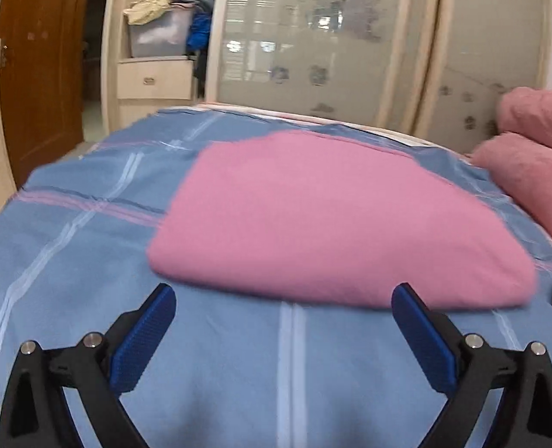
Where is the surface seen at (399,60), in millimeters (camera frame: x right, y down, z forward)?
(565, -746, 965)

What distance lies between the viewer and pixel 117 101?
117.3 cm

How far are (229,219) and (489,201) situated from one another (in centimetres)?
76.0

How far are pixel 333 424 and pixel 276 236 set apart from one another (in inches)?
7.18

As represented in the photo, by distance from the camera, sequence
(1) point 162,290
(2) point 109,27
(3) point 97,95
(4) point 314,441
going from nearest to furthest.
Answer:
1. (1) point 162,290
2. (4) point 314,441
3. (2) point 109,27
4. (3) point 97,95

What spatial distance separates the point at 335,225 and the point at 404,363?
16.0 cm

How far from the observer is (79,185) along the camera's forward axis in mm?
368

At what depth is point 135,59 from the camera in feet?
3.497

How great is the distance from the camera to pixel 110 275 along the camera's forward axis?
9.38 inches

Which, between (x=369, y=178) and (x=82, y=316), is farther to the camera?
(x=369, y=178)

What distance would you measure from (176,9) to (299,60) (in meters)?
0.686

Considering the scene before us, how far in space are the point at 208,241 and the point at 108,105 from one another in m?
1.356

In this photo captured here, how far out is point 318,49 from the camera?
98.5cm

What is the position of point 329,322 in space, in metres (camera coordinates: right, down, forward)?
(0.052, 0.097, 0.248)

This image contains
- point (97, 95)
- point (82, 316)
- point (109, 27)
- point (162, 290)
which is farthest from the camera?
point (97, 95)

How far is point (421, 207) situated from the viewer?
0.971ft

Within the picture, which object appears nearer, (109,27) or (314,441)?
(314,441)

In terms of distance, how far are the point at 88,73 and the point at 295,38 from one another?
3240mm

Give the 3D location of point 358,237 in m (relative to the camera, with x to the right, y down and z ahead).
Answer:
(0.084, 0.014, 0.268)

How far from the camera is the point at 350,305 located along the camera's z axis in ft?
0.866

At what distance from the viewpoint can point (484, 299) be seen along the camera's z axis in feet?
0.836

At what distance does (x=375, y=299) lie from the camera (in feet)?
0.858
